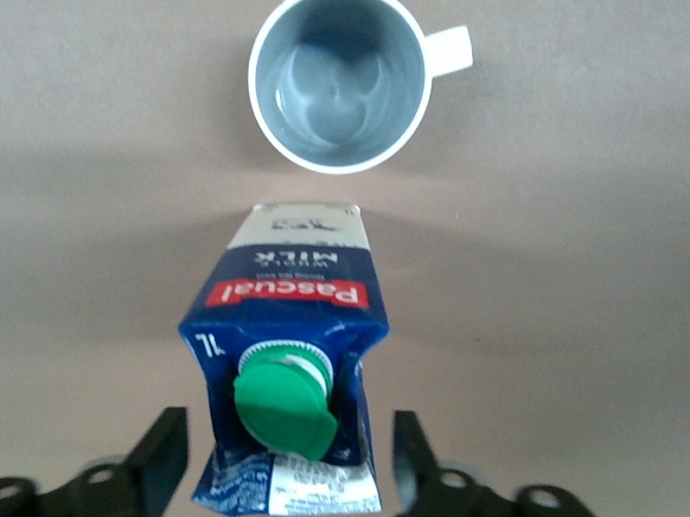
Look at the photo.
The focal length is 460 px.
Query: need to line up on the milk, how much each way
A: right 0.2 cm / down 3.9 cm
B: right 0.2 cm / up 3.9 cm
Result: B
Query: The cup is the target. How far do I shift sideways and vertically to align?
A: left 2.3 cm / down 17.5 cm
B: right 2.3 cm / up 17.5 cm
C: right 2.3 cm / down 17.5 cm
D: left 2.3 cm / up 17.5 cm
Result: B
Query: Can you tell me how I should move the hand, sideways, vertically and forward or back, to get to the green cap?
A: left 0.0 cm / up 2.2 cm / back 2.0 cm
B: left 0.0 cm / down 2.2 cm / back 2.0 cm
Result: A
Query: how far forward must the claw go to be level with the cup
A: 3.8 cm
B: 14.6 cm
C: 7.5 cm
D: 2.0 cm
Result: B
